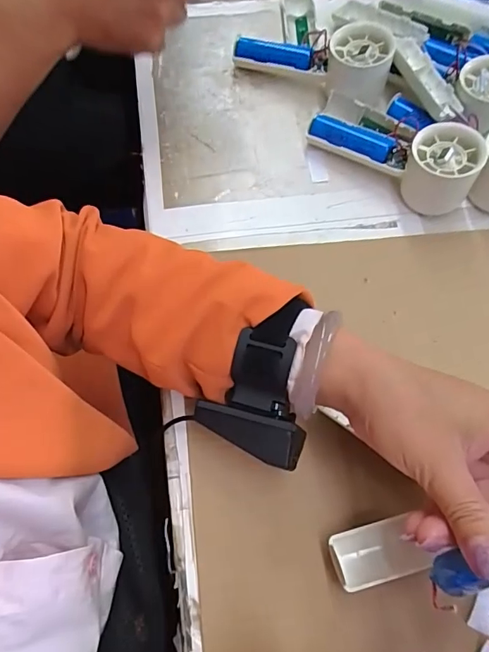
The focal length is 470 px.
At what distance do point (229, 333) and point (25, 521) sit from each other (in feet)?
0.487

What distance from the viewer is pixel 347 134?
0.419 meters

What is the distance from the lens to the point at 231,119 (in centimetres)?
45.2

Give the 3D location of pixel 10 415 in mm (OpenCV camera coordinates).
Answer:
(-117, 45, 230)

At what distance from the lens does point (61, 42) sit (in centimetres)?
35.6

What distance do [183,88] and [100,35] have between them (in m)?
0.119

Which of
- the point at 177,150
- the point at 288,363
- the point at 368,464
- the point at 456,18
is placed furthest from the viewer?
the point at 456,18

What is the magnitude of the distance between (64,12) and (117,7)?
0.039m

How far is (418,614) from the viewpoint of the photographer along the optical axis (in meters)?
0.302

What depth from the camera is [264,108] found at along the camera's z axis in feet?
1.523

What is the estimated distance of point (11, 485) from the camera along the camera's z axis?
8.80 inches

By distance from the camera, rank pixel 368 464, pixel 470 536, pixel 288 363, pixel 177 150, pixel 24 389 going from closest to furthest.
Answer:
pixel 470 536 → pixel 24 389 → pixel 288 363 → pixel 368 464 → pixel 177 150

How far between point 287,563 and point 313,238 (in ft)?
0.842

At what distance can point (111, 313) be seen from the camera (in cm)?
30.5

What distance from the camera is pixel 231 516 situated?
0.334 m

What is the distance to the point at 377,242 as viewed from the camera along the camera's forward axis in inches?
16.20

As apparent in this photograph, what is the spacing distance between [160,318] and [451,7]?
0.464 m

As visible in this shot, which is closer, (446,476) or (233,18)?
(446,476)

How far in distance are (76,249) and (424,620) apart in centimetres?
32.6

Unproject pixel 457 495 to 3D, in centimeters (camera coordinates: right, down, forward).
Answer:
(9.8, 7.9, 21.9)

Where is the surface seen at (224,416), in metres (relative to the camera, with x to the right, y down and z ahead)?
(-0.013, 0.058, 0.301)

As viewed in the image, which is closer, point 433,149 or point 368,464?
point 368,464

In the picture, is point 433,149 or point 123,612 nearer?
point 123,612
